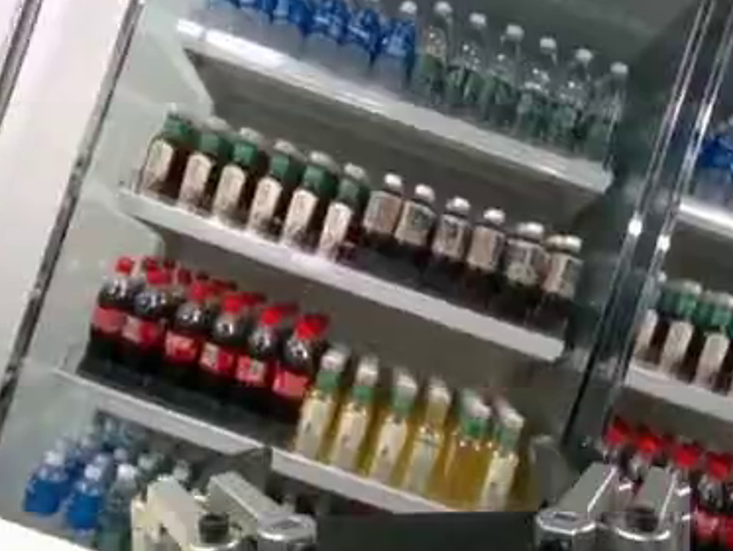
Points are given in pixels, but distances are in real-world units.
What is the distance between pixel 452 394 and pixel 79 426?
796 mm

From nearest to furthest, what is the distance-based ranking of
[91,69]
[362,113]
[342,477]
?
[342,477]
[362,113]
[91,69]

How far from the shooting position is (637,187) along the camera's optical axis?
1.11 metres

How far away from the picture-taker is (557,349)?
1206mm

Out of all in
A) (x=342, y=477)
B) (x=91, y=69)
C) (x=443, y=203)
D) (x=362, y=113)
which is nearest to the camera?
(x=342, y=477)

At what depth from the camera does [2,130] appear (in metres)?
1.86

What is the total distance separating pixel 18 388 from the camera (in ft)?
3.75

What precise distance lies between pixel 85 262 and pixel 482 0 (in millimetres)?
1176

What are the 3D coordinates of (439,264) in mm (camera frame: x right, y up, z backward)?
(140, 19, -1248)

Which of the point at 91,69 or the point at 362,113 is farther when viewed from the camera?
the point at 91,69

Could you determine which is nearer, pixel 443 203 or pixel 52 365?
pixel 52 365

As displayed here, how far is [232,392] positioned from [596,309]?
26.83 inches

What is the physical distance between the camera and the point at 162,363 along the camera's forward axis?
4.056 feet

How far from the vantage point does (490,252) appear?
1230mm

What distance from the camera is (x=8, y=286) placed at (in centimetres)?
182.5

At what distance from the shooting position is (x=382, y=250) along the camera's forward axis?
1.27m

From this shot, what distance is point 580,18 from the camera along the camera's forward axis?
1.43 m

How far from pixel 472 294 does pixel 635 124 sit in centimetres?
43.1

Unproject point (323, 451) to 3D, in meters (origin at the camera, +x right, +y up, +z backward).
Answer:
(-0.080, -0.330, -1.205)

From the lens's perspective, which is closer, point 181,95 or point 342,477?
point 342,477

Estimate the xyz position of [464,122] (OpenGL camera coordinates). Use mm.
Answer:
(188, 287, -1251)

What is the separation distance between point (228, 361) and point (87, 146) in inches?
17.31

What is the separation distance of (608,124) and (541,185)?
181 millimetres
